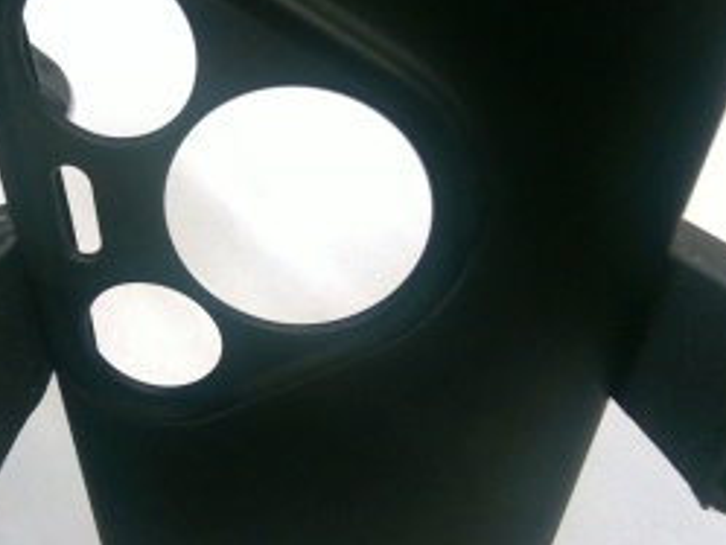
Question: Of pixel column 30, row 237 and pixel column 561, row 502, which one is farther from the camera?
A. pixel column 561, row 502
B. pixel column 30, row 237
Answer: A.

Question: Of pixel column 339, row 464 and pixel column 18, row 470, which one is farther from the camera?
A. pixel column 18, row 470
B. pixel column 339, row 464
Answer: A.

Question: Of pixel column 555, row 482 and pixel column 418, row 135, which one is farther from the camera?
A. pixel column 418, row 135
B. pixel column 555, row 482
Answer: B.

